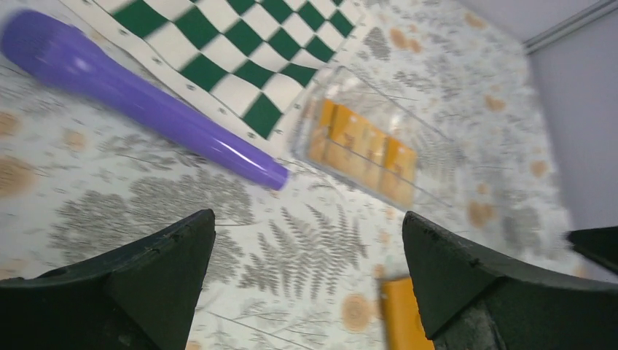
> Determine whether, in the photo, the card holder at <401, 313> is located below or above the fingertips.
below
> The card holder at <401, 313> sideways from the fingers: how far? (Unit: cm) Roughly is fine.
right 10 cm
